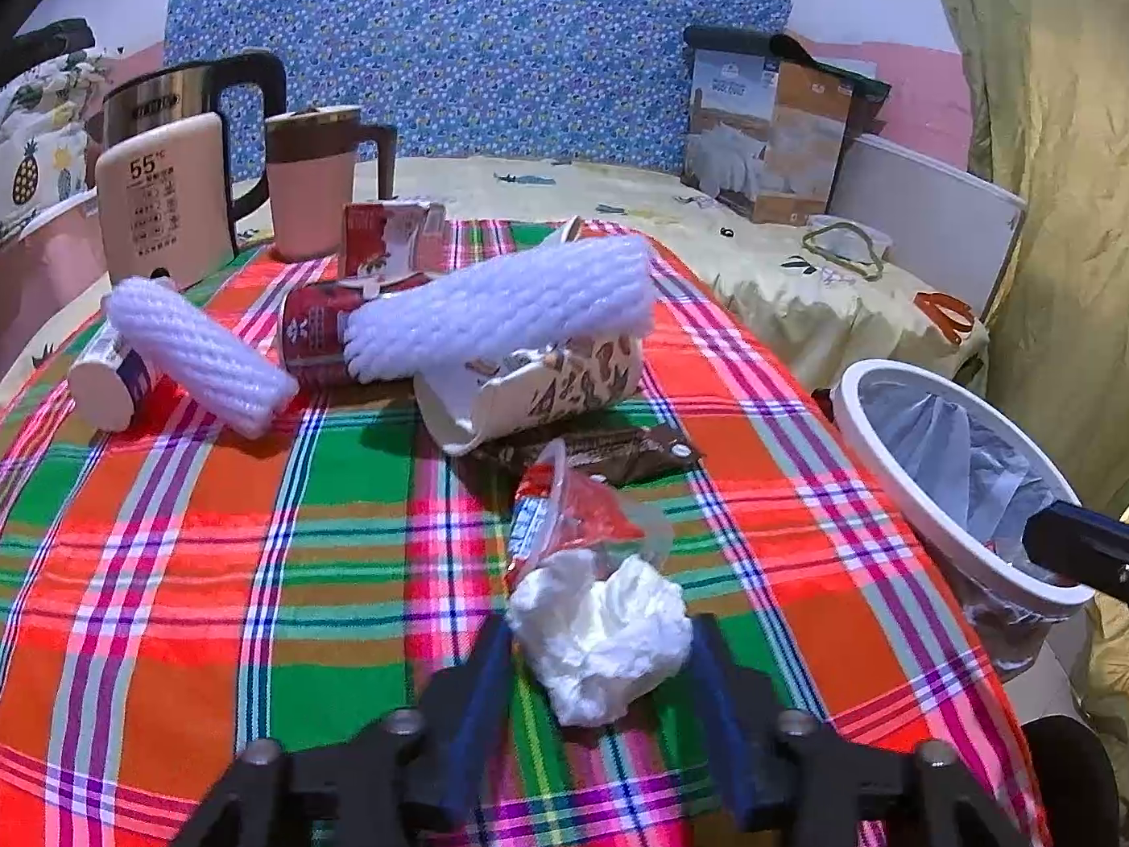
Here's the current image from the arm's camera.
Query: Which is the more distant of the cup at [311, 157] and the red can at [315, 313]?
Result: the cup
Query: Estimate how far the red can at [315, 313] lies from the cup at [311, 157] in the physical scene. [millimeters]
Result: 246 millimeters
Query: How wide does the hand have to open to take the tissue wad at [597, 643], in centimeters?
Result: 4.1 centimeters
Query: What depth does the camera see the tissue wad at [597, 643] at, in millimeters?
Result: 109 millimeters
